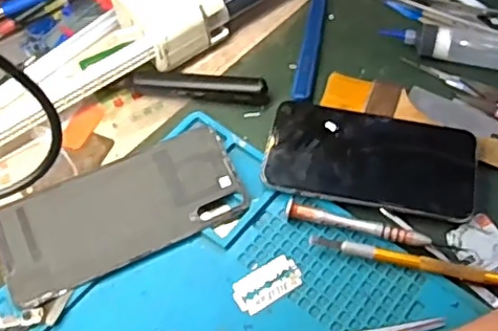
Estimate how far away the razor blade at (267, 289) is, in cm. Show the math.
Endpoints: (235, 303), (298, 266)
Real size ≈ 4.5 cm
Apparent size = √((298 - 235)² + (303 - 266)²) = 73 px
Focal length ≈ 630 px
Distance from the camera = focal length · real size / apparent size = 630 · 4.5 / 73 = 38.8 cm
